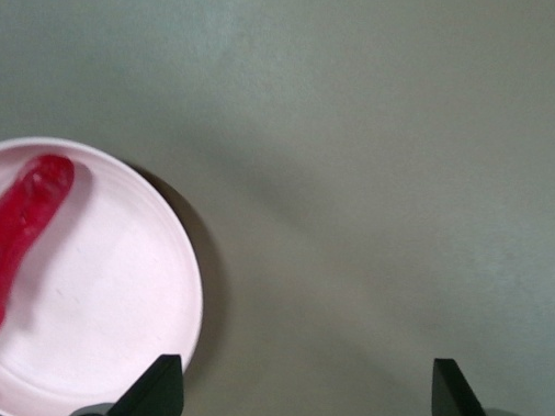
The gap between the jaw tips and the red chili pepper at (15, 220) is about 223 millimetres.
